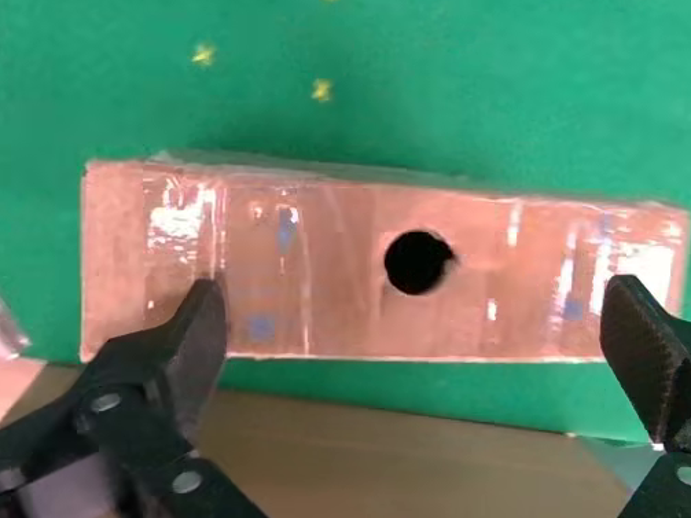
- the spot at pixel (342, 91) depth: 398mm.
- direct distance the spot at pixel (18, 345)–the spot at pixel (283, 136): 222mm.
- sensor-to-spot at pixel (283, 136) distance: 399mm.
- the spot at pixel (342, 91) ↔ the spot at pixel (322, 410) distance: 219mm.
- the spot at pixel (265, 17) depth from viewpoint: 386mm.
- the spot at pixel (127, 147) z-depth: 390mm.
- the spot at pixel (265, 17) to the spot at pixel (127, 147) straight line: 122mm.
